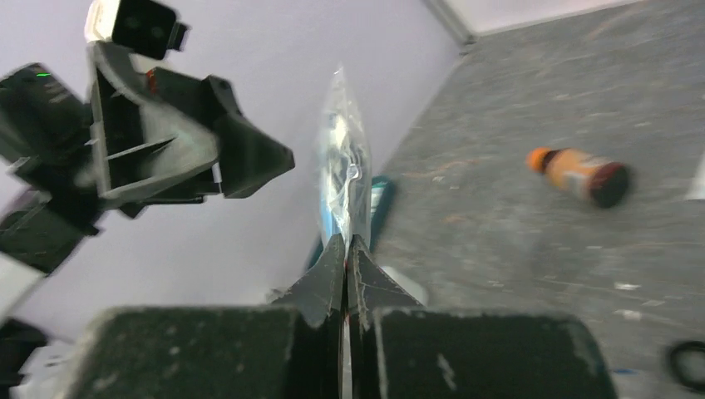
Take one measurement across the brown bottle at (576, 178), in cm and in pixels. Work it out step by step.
Physical span ≈ 4.1 cm
Edge pixels: (572, 193), (584, 153)
Apparent span = √((584 − 572)² + (193 − 153)²) = 42 px
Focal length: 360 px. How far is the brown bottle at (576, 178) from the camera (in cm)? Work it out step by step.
Distance from the camera = focal length × physical span ÷ apparent span = 360 × 4.1 ÷ 42 = 35.1 cm
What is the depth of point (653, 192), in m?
0.324
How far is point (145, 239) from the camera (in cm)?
69.7
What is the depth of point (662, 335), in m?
0.267
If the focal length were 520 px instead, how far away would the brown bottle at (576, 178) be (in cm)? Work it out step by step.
Distance from the camera = focal length × physical span ÷ apparent span = 520 × 4.1 ÷ 42 = 50.8 cm
